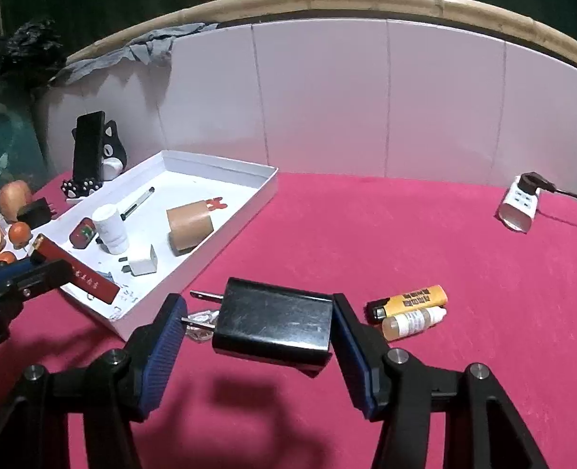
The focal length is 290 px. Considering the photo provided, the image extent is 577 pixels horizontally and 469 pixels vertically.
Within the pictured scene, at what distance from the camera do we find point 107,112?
0.47m

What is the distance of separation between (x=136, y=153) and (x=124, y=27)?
384mm

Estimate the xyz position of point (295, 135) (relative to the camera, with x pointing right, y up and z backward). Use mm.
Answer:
(13, 155, -446)

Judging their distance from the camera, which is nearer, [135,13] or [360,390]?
[360,390]

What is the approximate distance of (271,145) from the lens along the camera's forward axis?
1.520ft

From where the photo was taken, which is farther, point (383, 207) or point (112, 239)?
point (383, 207)

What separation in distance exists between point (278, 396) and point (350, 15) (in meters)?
0.48

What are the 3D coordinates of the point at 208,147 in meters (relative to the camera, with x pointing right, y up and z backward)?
(-0.138, 0.153, -0.487)

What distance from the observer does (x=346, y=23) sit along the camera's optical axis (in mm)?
326

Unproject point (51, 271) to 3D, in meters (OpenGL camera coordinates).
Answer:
(-0.146, -0.026, -0.138)

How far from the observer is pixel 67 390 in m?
0.06

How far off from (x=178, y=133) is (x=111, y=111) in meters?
0.16

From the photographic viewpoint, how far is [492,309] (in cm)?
23.7

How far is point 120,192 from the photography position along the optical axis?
43.7cm

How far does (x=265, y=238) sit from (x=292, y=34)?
0.29 meters

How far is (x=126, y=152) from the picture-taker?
0.52m

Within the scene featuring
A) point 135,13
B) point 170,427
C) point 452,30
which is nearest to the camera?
point 170,427

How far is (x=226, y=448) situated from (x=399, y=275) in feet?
0.75

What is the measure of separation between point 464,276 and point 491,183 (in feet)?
0.80

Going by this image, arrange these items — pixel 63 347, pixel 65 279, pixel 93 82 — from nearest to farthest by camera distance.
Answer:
pixel 65 279 < pixel 63 347 < pixel 93 82

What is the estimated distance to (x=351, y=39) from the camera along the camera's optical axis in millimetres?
339

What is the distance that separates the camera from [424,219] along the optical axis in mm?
358

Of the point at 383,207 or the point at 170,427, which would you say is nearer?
the point at 170,427
